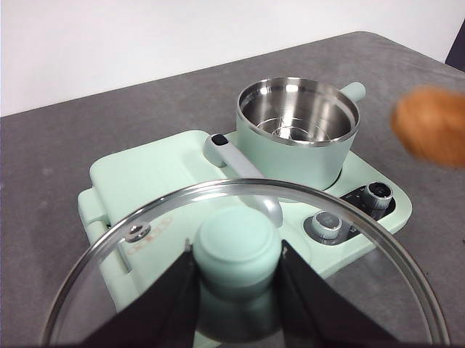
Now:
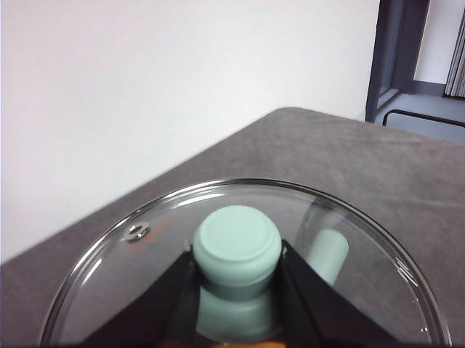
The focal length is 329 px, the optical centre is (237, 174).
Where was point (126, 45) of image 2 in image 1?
out of view
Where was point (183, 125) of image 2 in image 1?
[278, 21]
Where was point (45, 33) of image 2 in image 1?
out of view
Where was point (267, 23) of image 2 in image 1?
out of view
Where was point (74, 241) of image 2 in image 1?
[193, 79]
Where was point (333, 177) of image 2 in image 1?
[380, 85]
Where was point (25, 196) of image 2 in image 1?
[172, 40]
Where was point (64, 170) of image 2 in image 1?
[197, 29]
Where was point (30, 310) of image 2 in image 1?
[168, 104]
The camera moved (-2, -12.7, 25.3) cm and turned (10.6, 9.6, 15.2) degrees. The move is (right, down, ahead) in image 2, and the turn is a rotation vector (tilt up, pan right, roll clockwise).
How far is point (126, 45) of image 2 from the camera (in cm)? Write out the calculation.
In image 1: out of view, so can't triangulate
Estimated depth ≈ 49.6 cm
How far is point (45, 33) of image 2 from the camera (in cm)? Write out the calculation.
In image 1: out of view, so can't triangulate
Estimated depth ≈ 41.1 cm
